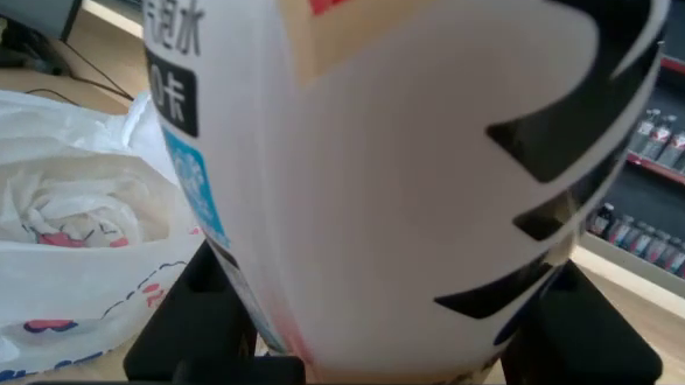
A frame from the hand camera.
Estimate the depth separation of the spot at pixel 675,155 relative to the spot at pixel 181,218. [metres]

About 1.184 m

Which is the far one, the spot at pixel 89,149 or the spot at pixel 242,61?

The spot at pixel 89,149

The spot at pixel 650,162 — depth? [metres]

About 1.557 m

Say the depth of the spot at pixel 356,107. [metres]

About 0.045 m

I'm wondering how far the spot at pixel 356,107 is from the spot at pixel 181,218. [metres]

About 0.367 m

How far does the camera sit from the spot at pixel 292,308? [metres]

About 0.064 m

The spot at pixel 650,162 to the spot at pixel 675,155, how far? [metres]

About 0.105 m

